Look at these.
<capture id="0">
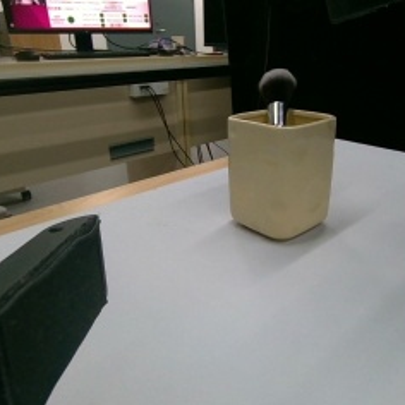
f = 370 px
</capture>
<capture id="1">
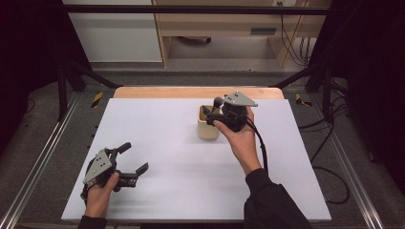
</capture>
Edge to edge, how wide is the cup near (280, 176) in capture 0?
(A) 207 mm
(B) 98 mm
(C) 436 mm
B
